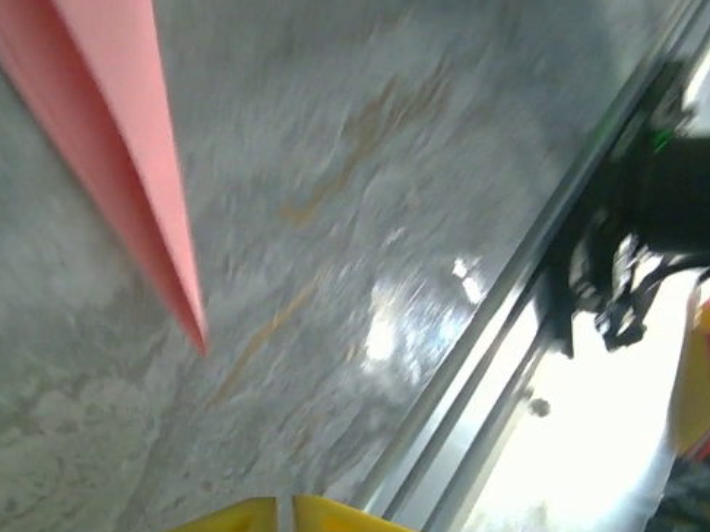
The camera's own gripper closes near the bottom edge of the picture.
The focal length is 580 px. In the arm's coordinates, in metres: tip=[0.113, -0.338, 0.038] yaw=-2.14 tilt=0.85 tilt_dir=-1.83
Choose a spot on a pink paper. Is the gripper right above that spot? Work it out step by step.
Pink paper: at (67, 27)
Where the gripper would land: (180, 473)
Error right in the image ≈ -0.018 m
Error up in the image ≈ 0.076 m
Image right, in the arm's axes = (cos(yaw), sin(yaw)) = (cos(-2.14), sin(-2.14)) = (-0.539, -0.842)
Image up, in the arm's axes = (-sin(yaw), cos(yaw)) = (0.842, -0.539)
Move = error right · image right + error up · image up = -0.018 · (-0.539, -0.842) + 0.076 · (0.842, -0.539) = (0.074, -0.026) m
Goal = tip + move = (0.113, -0.338) + (0.074, -0.026) = (0.187, -0.364) m
Length of the move = √(0.074² + (-0.026)²) = 0.078 m
Lined up (within 0.02 m)? 0.078 ≥ 0.02, so no
